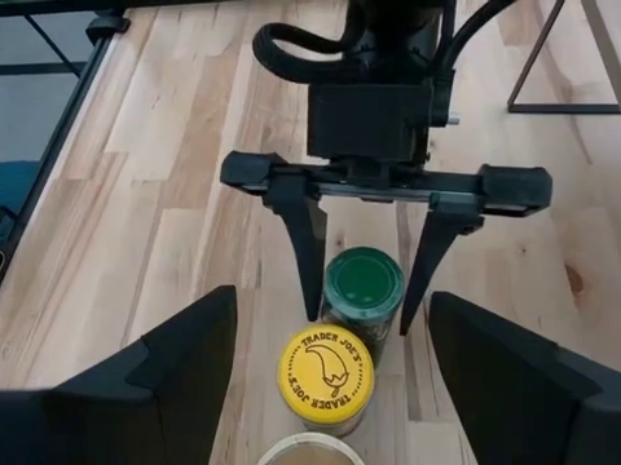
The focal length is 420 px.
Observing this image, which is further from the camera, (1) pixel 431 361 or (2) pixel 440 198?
(1) pixel 431 361

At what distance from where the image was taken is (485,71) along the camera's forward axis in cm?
46.4

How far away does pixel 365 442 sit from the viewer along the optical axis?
0.951 feet

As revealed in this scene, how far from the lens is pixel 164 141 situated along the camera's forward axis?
1.477ft

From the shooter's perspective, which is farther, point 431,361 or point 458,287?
point 458,287

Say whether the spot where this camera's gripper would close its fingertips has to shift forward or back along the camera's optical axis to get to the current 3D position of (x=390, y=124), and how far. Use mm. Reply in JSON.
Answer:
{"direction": "forward", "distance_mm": 72}

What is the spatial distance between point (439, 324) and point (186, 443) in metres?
0.062

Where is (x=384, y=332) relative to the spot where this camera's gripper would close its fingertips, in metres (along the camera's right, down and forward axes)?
(0.037, 0.040, 0.141)

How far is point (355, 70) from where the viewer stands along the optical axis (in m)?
0.229

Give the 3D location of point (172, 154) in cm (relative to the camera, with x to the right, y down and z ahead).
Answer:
(-14.7, -8.3, 44.1)

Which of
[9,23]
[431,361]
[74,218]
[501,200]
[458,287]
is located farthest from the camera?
[9,23]

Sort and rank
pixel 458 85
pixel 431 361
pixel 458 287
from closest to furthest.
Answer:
pixel 431 361 → pixel 458 287 → pixel 458 85

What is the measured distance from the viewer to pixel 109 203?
1.355 feet

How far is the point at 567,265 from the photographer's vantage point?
1.129 feet

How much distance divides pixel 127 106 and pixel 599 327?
1.683 feet

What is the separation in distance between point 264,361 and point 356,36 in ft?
0.774

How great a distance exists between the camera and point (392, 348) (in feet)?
1.054

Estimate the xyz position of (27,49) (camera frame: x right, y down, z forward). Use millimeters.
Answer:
(-1282, -830, 1840)

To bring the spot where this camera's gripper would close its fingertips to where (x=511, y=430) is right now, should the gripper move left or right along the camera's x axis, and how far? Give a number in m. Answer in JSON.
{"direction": "right", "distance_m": 0.028}

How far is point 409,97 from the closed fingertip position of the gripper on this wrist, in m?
0.107

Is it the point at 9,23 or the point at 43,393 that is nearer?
the point at 43,393

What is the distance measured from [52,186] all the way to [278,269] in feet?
0.876

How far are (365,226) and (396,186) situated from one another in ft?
0.456

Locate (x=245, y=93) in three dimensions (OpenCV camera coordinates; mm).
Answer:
(-75, -159, 477)

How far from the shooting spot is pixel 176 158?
43.7 centimetres

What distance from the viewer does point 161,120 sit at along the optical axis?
1.532 feet

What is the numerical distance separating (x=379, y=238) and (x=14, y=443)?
0.347 metres
